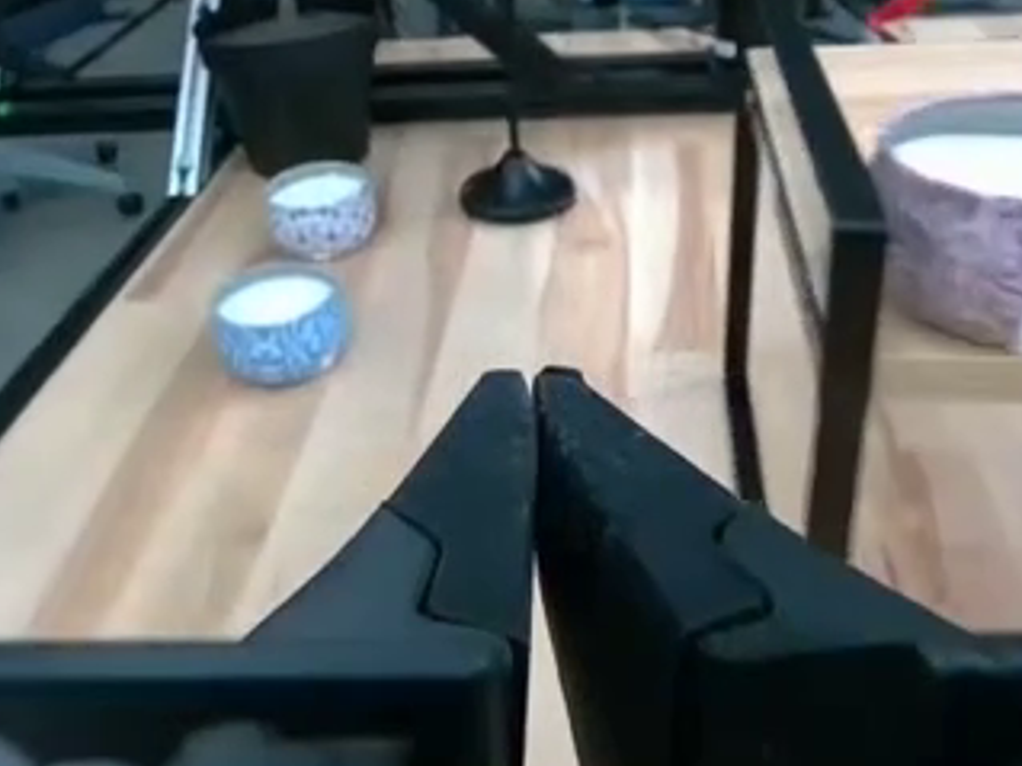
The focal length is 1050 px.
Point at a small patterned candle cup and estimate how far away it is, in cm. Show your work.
Position in the image: (321, 193)
Edges: (270, 209), (376, 209)
Span in pixels = 376 - 270 = 106 px
True span ≈ 5.8 cm
Depth = focal length * true span / span in pixels = 1050 * 5.8 / 106 = 57.5 cm
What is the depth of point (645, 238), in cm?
56.5
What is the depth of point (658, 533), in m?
0.072
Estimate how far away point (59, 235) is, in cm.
253.9
